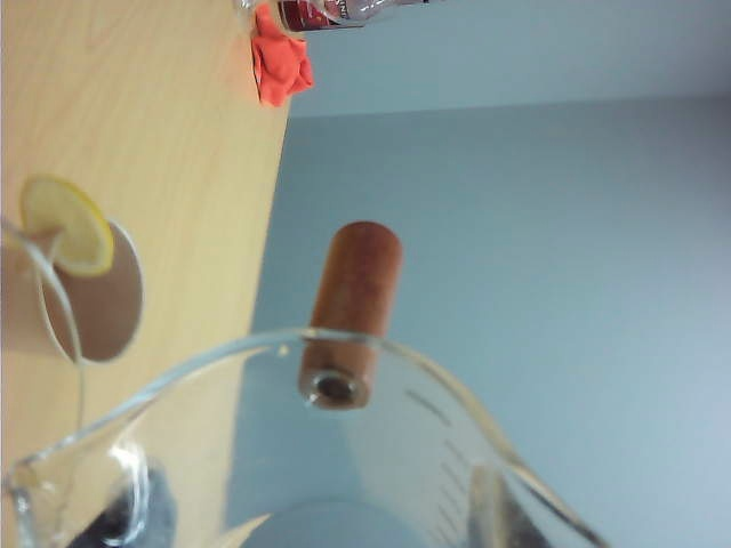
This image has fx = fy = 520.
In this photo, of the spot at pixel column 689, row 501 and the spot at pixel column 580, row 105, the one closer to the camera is the spot at pixel column 689, row 501.
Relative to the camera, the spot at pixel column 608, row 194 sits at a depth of 1.90 m.
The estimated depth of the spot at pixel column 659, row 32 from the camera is 1.87 m.
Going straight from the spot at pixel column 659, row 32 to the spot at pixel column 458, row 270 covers 1.12 m.
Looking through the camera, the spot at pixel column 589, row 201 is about 1.91 m away.
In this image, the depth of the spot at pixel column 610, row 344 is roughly 1.64 m.
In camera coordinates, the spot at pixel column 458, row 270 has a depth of 1.86 m.
